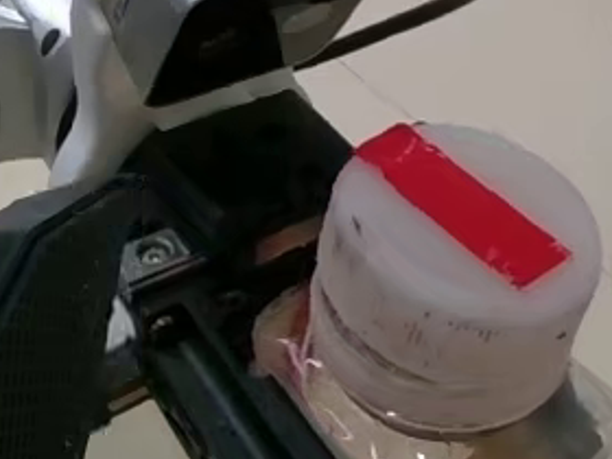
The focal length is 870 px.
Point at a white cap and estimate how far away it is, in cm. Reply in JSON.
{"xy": [442, 339], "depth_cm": 11.5}
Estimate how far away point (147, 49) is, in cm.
15.1
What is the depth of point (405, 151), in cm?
13.5
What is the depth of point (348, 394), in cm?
13.4
